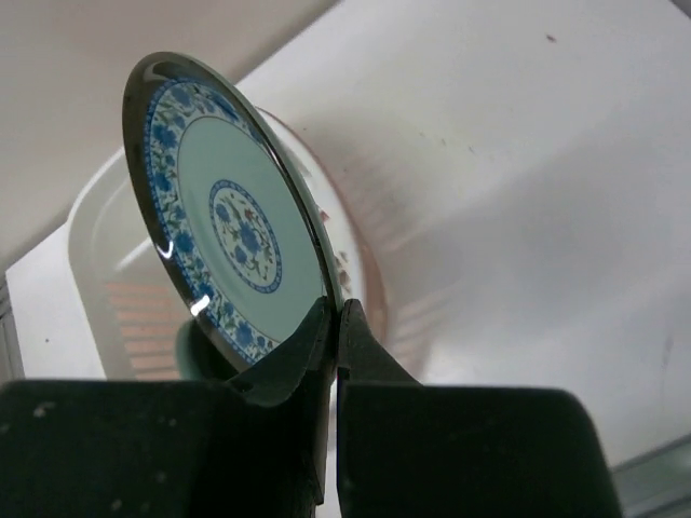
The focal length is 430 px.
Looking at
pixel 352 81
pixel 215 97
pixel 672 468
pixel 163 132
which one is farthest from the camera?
pixel 352 81

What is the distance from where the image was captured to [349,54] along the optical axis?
0.620 metres

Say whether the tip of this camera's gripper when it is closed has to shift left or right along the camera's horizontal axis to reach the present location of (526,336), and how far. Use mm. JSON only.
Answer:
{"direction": "right", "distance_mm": 194}

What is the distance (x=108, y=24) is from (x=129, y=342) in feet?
1.292

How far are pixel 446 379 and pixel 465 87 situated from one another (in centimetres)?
36.6

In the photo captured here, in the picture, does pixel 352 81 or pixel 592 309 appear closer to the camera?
pixel 592 309

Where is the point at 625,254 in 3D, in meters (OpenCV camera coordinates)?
(0.286, -0.002, 0.444)

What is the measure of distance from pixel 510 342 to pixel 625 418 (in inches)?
5.05

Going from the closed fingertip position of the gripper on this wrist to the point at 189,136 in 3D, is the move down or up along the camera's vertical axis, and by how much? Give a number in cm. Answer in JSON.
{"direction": "up", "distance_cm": 6.9}

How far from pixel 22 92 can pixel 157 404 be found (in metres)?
0.693

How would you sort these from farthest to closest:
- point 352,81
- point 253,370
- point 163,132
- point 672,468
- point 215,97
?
point 352,81 → point 672,468 → point 163,132 → point 215,97 → point 253,370

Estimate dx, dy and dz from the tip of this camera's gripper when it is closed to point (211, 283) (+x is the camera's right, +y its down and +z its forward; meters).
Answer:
(-0.069, -0.005, 0.070)

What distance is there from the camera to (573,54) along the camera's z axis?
502 millimetres

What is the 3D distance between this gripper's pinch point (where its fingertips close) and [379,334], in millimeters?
354

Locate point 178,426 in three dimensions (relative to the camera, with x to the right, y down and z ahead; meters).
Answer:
(-0.013, 0.013, 0.032)

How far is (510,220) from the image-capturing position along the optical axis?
1.620ft

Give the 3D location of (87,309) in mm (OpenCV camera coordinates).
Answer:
(-313, 63, 493)

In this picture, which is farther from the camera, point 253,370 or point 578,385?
point 578,385

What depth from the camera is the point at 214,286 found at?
0.218 meters

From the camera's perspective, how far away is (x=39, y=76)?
53.6cm

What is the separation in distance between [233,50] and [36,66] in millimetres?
252

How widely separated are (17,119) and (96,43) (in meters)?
0.160

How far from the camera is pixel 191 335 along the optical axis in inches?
17.83

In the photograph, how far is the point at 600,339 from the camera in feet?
1.438

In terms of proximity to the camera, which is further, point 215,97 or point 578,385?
point 578,385

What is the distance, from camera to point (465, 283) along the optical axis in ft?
1.636

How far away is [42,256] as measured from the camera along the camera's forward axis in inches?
31.08
